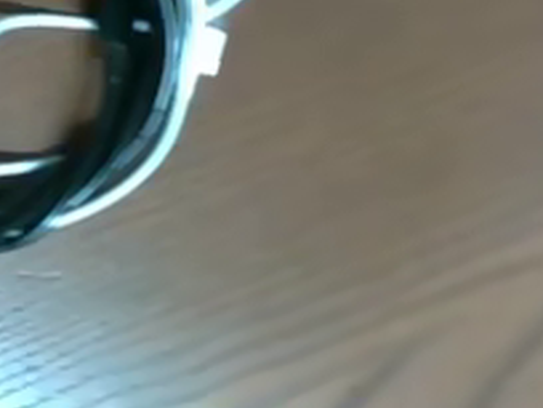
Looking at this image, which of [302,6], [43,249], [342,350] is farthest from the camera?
[342,350]

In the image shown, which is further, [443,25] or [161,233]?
[443,25]

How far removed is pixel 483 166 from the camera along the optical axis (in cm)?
31.7

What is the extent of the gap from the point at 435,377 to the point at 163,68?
0.507 ft

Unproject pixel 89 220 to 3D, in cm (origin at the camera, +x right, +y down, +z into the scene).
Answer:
(-5.4, 0.5, 25.3)

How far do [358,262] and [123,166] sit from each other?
0.092m

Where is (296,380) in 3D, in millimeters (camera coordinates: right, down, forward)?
(8, 59, 292)

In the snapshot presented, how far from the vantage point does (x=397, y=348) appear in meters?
0.309

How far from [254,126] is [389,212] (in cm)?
6.0

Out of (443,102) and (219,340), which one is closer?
(219,340)

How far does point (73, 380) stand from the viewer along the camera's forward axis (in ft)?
0.841

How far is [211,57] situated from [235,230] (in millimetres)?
55

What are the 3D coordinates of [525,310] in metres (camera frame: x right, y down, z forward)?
(0.095, 0.040, 0.334)

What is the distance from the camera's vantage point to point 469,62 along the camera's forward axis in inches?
12.15

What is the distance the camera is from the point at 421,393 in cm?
31.7

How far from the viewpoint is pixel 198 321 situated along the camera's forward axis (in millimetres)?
273

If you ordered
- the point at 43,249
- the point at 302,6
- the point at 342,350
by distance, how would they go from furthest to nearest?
the point at 342,350
the point at 302,6
the point at 43,249

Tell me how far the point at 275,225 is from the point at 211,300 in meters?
0.032

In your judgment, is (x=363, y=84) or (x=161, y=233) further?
(x=363, y=84)

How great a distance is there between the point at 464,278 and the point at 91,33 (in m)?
0.160

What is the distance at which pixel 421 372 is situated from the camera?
1.036ft

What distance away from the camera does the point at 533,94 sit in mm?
324

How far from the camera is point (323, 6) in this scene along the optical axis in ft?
0.918
